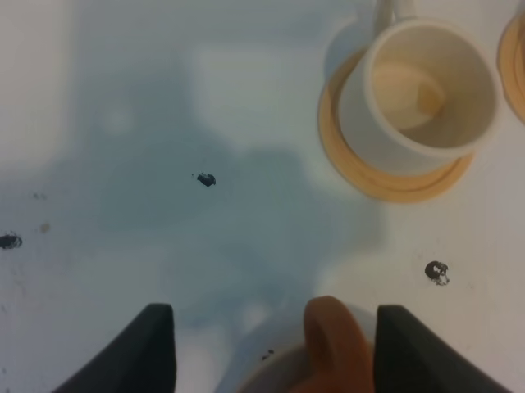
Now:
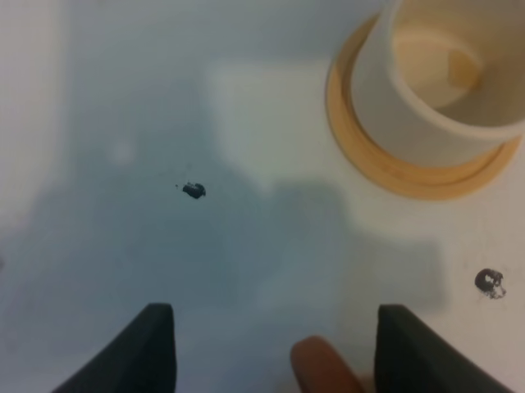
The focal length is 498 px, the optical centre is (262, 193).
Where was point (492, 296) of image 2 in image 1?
[438, 283]
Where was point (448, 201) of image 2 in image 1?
[409, 204]
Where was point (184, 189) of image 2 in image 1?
[199, 178]
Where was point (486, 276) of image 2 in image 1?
[434, 267]
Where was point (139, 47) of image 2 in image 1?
[169, 60]
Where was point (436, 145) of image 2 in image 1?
[401, 158]
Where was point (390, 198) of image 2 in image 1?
[364, 199]
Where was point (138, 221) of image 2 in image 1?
[159, 201]
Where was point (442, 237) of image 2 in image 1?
[402, 233]
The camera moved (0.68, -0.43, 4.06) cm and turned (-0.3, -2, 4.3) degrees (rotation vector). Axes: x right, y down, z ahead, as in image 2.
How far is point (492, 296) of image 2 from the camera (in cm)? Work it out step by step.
Match in image 1: (438, 283)
Lens distortion: small
Without the rotation = (438, 283) rotated by (0.3, 2, -4.3) degrees = (464, 267)
Disparity in y = 267 - 296 = -29 px
Pixels from centre = 267 - 193 = 74 px
Depth = (focal length * move down - pixels from centre * move ahead) / disparity = (498 * (-0.43) - 74 * 4.06) / (-29) = (-214.14 - 300.44) / (-29) = -514.58 / (-29) = 17.7 cm
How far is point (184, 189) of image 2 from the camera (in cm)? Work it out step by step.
Match in image 1: (199, 178)
Lens distortion: small
Without the rotation = (199, 178) rotated by (0.3, 2, -4.3) degrees = (216, 180)
Disparity in x = 216 - 184 = 32 px
Pixels from centre = 216 - 262 = -46 px
Depth = (focal length * move right - pixels from centre * move ahead) / disparity = (498 * 0.68 - (-46) * 4.06) / 32 = (338.64 - (-186.76)) / 32 = 525.4 / 32 = 16.4 cm
